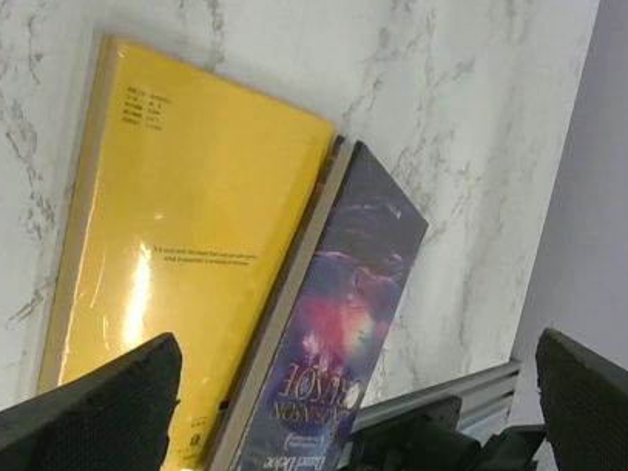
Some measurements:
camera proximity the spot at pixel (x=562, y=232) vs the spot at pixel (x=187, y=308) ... The spot at pixel (x=187, y=308).
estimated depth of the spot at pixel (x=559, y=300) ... 787 mm.
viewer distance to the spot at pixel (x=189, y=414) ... 329 mm.
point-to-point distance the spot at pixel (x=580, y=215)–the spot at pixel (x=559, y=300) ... 117 mm.
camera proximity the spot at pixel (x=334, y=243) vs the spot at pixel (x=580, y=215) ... The spot at pixel (x=334, y=243).
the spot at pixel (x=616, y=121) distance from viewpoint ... 752 mm.
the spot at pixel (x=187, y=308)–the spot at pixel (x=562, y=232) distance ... 621 mm.
